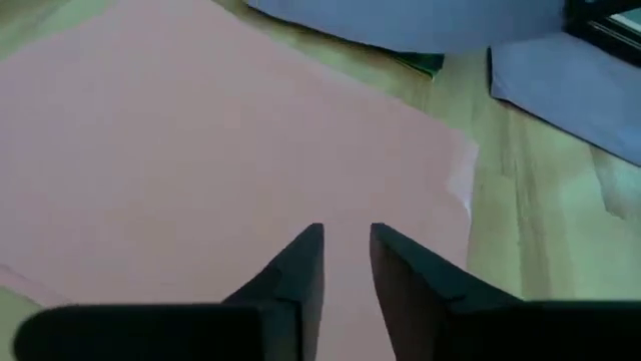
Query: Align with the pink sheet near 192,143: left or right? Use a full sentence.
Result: The pink sheet near 192,143 lies to the gripper's left.
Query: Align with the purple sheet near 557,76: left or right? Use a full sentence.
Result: The purple sheet near 557,76 lies to the gripper's right.
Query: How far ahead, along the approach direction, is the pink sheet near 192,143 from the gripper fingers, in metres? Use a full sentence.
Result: In the pointing direction, the distance still to close between the jaws and the pink sheet near 192,143 is 0.098 m.
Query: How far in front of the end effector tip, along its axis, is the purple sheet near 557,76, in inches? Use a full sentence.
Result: In the gripper's forward direction, the gap from the tips to the purple sheet near 557,76 measures 12.0 in.
